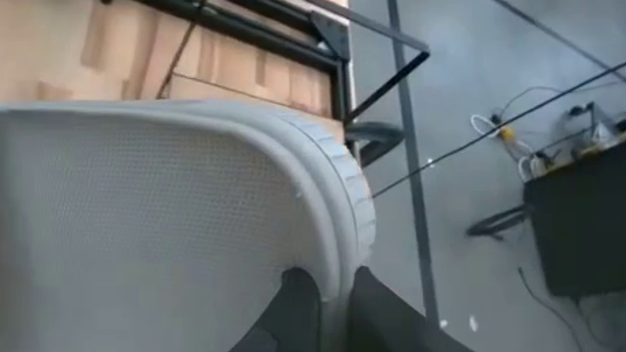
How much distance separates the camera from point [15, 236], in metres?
~0.152 metres.
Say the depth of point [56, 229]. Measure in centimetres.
~14.5 centimetres.
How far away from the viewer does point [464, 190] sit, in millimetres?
~2032 millimetres.
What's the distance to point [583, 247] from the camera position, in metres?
~1.995 metres.
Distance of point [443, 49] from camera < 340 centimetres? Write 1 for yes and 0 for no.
1
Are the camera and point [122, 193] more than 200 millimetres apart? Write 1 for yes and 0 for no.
0
